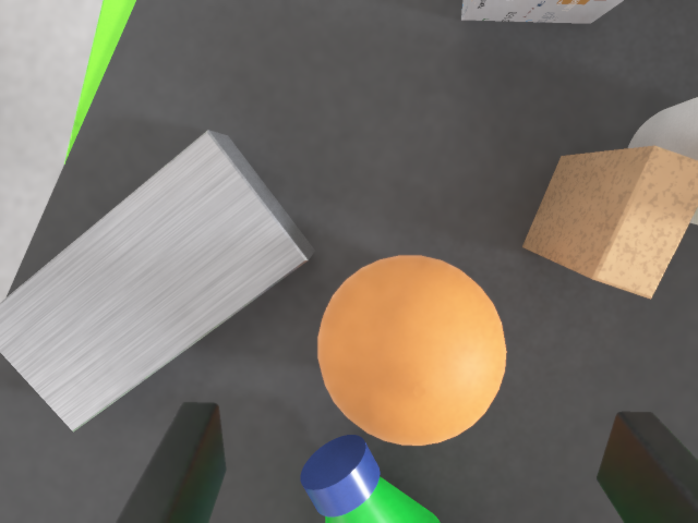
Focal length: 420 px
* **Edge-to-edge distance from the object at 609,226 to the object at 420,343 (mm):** 26
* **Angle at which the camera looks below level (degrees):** 78
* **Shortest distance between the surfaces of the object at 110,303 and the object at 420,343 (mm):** 16
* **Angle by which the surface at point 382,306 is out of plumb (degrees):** 40
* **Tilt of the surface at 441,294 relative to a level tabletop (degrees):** 50
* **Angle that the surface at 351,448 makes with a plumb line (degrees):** 0
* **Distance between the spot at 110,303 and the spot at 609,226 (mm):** 178
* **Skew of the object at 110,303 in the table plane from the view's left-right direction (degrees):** 37
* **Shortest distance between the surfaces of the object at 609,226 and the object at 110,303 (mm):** 88
